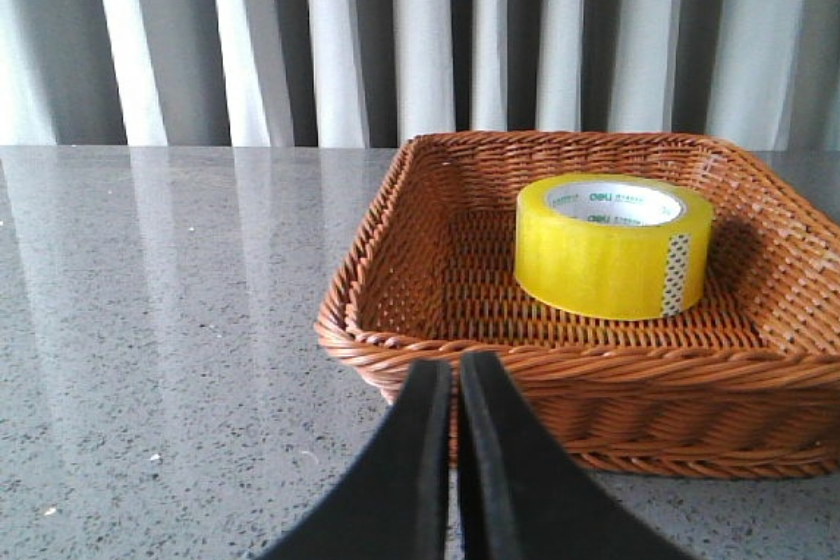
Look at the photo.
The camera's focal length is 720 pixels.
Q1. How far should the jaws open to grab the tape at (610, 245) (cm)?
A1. Approximately 10.4 centimeters.

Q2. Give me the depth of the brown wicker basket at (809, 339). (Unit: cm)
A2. Roughly 33.8 centimeters from the viewpoint.

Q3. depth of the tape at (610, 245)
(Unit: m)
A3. Maybe 0.372 meters.

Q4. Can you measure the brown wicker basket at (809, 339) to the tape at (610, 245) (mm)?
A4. roughly 102 millimeters

